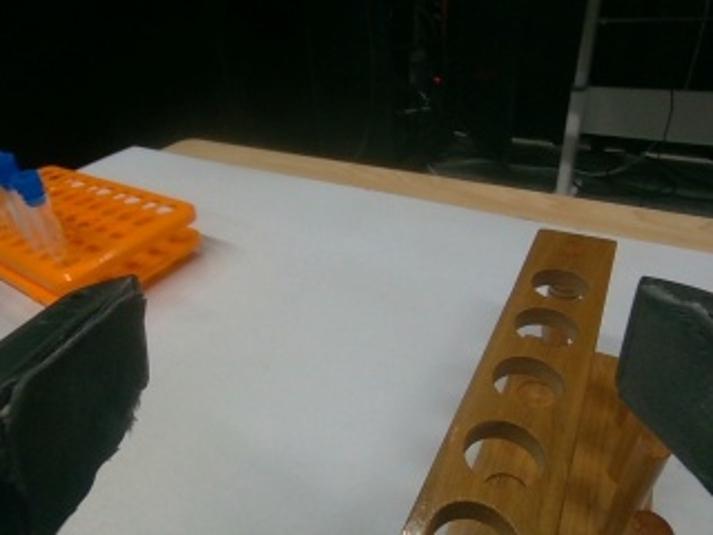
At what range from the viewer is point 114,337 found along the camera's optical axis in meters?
0.073

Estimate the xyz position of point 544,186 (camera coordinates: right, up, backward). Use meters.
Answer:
(0.694, 0.301, -1.826)

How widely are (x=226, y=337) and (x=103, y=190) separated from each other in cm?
22.3

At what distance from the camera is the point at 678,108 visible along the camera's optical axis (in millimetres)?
1422

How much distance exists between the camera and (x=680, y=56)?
153.3 cm

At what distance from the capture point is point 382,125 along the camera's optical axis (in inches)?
63.25

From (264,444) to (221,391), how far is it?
0.161ft

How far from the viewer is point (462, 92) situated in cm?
198.9

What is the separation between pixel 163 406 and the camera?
0.903 ft

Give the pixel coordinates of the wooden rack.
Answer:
[529, 377]

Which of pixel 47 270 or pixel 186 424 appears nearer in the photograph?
pixel 186 424

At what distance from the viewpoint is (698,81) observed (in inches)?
61.25

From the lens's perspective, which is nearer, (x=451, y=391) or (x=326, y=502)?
(x=326, y=502)

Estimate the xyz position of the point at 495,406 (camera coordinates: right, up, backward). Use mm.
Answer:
(44, -44, -154)

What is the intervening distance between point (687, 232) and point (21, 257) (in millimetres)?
529

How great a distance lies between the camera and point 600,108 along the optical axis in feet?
5.001

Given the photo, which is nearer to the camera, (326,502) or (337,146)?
(326,502)

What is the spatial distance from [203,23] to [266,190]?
1220 mm
